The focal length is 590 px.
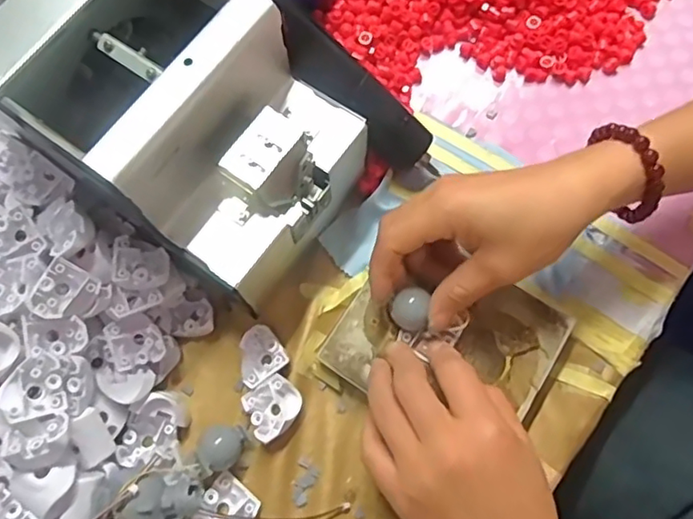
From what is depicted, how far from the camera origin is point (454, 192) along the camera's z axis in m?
0.30

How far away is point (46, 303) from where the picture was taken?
0.32 metres

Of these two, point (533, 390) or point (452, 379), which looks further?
point (533, 390)

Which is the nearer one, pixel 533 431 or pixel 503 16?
pixel 533 431

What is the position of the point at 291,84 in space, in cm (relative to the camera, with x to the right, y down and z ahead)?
(-3.4, -10.6, 34.9)

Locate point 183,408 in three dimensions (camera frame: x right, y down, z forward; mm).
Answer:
(-100, 92, 364)

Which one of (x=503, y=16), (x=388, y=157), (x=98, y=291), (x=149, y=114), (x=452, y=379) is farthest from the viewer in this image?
(x=503, y=16)

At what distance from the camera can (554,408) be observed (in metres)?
0.37

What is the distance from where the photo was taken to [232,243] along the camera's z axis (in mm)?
319

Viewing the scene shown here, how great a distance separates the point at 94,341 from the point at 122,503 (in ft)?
0.33

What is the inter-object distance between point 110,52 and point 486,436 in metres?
0.27

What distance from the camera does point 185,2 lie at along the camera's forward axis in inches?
13.25

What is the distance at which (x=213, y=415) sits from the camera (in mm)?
378

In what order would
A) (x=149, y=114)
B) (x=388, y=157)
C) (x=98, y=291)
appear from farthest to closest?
(x=388, y=157), (x=98, y=291), (x=149, y=114)

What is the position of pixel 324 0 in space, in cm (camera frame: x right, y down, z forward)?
(-1.6, -19.5, 43.3)

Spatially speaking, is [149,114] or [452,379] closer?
[149,114]

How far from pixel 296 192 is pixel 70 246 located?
130mm

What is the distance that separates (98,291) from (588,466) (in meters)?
0.34

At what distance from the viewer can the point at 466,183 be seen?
30.6 cm

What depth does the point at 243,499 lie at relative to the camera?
1.146 ft

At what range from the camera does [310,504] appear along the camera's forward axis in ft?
1.15

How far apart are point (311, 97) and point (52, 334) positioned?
0.21m

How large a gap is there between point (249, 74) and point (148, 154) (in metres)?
0.09
